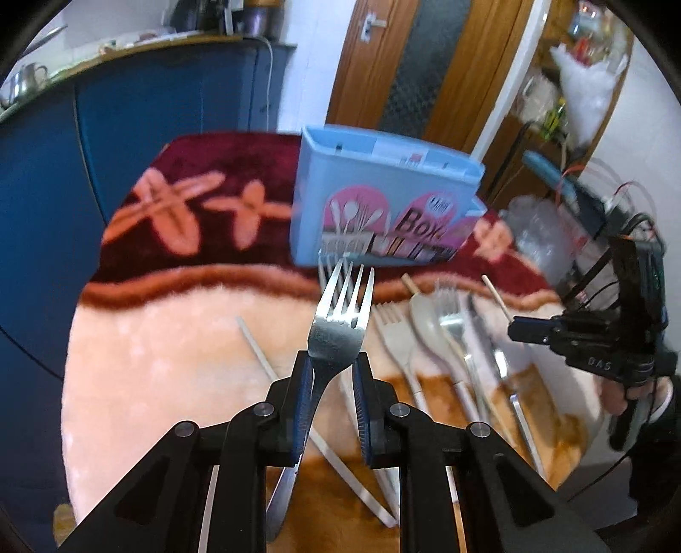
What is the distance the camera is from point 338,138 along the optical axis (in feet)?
0.64

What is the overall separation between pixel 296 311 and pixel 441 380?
0.12m

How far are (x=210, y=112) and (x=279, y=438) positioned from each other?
1016 millimetres

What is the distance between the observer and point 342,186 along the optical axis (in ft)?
0.56

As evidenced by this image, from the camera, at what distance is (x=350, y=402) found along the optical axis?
0.16m

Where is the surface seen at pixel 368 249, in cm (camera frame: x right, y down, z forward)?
(2.9, -3.7, 22.6)

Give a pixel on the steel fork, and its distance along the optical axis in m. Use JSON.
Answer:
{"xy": [340, 323], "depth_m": 0.129}

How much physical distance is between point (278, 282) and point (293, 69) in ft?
4.93

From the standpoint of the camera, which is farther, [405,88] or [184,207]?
[405,88]

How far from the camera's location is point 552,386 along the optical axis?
0.20m

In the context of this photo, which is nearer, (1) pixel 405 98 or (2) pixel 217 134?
(2) pixel 217 134

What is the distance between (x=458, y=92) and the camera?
3.209ft

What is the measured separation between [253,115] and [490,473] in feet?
4.57

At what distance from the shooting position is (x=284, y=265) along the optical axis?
225mm

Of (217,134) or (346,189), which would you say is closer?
(346,189)

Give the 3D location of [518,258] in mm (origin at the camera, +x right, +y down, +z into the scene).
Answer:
(274, -49, 321)

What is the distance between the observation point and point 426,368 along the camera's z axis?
0.615 feet

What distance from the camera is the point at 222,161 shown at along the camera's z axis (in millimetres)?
307
